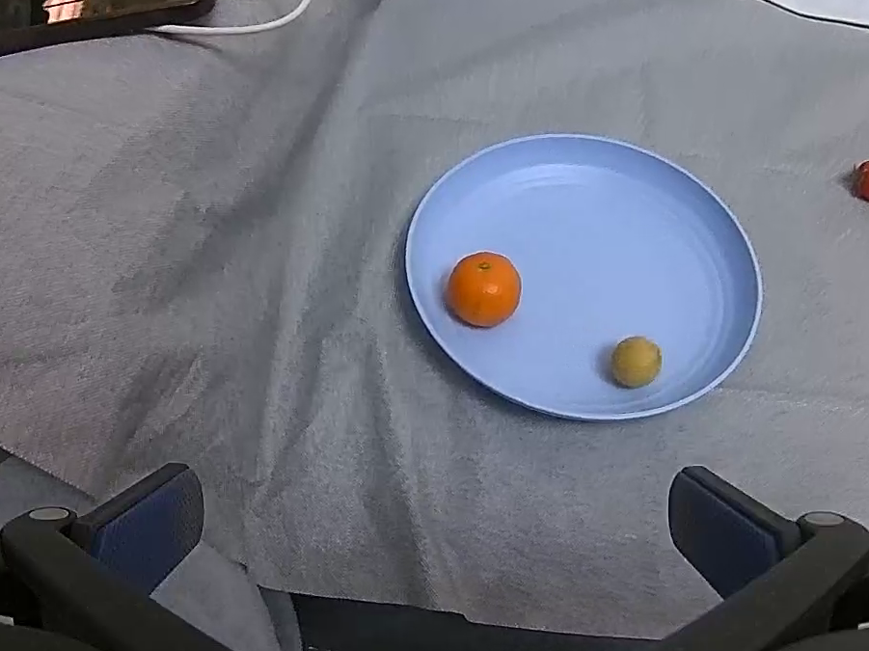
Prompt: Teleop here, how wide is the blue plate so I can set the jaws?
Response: 196 mm.

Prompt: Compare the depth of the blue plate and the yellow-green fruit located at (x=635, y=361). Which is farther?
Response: The blue plate.

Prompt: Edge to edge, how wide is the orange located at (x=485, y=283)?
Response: 38 mm.

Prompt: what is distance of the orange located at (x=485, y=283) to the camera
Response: 364 mm.

